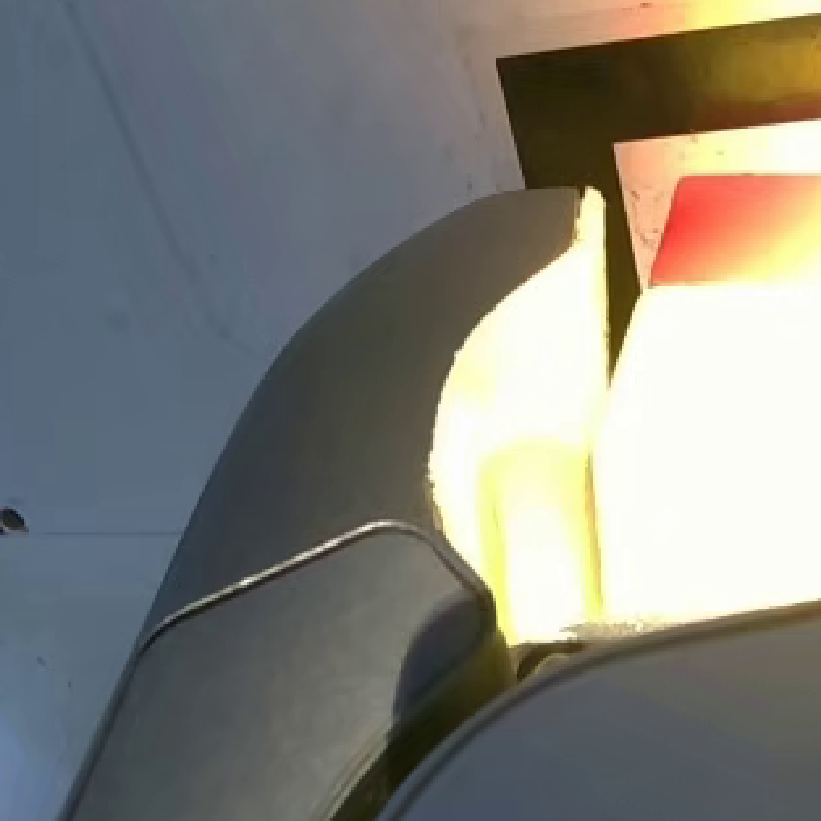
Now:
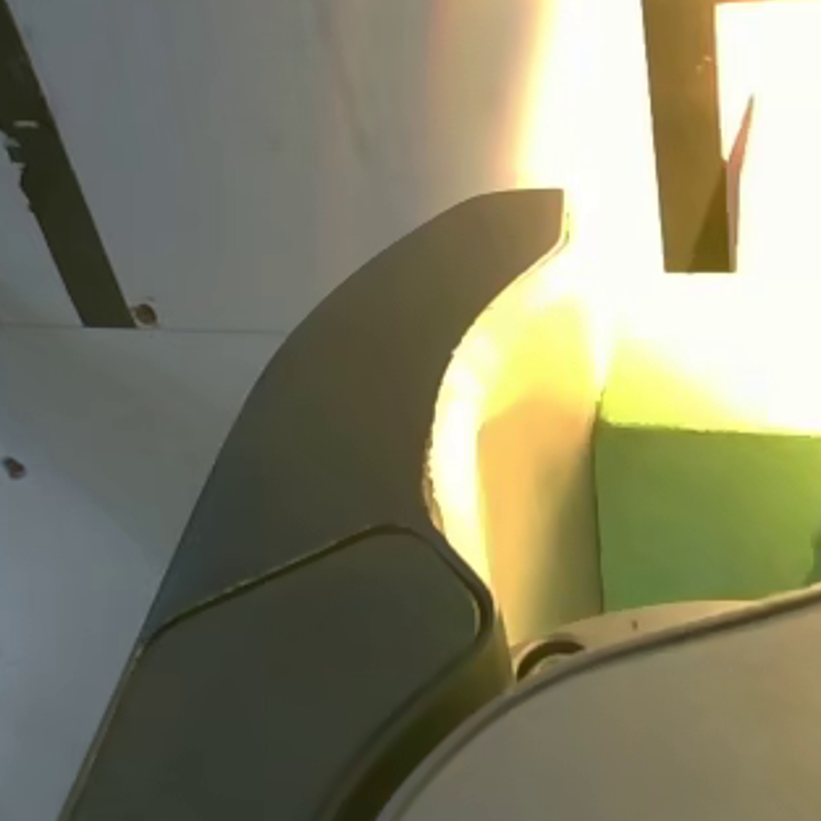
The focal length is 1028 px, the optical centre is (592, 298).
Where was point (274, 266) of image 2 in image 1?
[142, 462]
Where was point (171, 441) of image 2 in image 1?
[66, 649]
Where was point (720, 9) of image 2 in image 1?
[618, 148]
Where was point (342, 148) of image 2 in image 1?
[194, 330]
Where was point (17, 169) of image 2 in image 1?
out of view
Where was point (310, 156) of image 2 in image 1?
[160, 341]
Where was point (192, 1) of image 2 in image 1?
out of view
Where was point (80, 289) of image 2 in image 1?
out of view
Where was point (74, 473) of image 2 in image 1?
out of view
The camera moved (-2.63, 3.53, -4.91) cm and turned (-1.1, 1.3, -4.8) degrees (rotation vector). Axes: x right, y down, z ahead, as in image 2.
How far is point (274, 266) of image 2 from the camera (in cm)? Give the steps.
Same point in image 1: (142, 462)
Lens distortion: small
Without the rotation = (142, 462) rotated by (1.1, -1.3, 4.8) degrees = (104, 404)
Parallax in x = 104 - 274 = -170 px
Pixels from centre = 104 - 592 = -488 px
Depth = (focal length × move right - pixels from centre × move ahead) / parallax = (1028 × (-2.63) - (-488) × (-4.91)) / (-170) = (-2703.64 - 2396.08) / (-170) = -5099.72 / (-170) = 30.0 cm
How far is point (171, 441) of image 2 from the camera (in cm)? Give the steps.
Same point in image 1: (66, 649)
Lens distortion: small
Without the rotation = (66, 649) rotated by (1.1, -1.3, 4.8) degrees = (12, 585)
Parallax in x = 12 - 171 = -159 px
Pixels from centre = 12 - 592 = -580 px
Depth = (focal length × move right - pixels from centre × move ahead) / parallax = (1028 × (-2.63) - (-580) × (-4.91)) / (-159) = (-2703.64 - 2847.8) / (-159) = -5551.44 / (-159) = 34.9 cm
